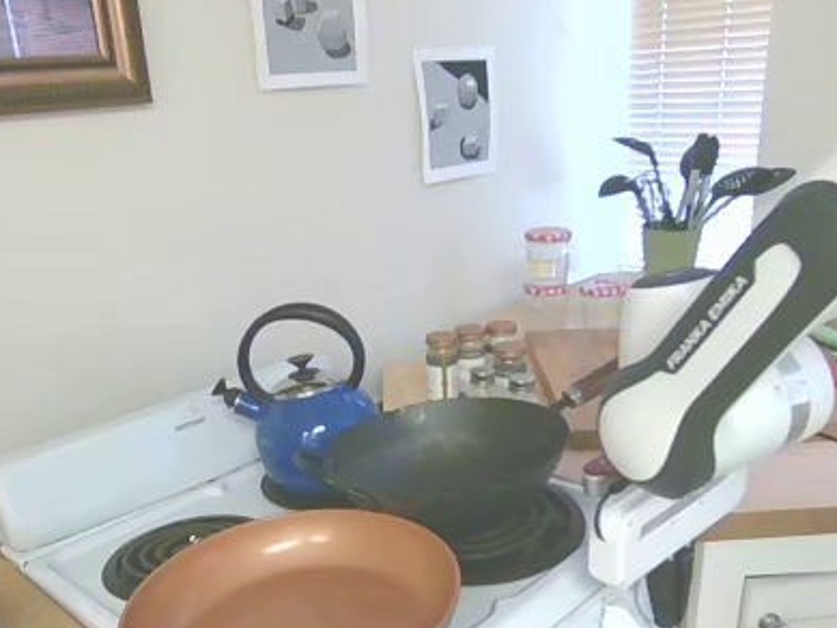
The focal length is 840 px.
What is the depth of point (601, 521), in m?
0.701
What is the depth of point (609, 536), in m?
0.704
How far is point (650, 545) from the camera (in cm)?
72.9
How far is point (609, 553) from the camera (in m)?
0.708
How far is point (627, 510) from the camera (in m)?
0.700
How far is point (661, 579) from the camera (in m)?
0.781
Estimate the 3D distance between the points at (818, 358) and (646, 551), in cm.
21.7
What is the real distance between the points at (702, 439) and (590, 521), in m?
0.188
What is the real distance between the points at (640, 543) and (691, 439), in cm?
19.2
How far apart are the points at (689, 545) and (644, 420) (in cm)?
26.7
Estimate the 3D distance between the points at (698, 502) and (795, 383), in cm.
19.9
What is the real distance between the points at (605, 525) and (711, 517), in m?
0.142
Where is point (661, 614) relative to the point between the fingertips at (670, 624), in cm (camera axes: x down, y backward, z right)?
-1.3, 1.1, -1.2
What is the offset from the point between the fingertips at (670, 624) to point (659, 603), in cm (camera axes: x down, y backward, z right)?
-2.5, 1.8, -1.6
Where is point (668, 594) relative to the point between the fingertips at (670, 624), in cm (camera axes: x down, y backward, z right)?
-3.6, 3.5, -1.4
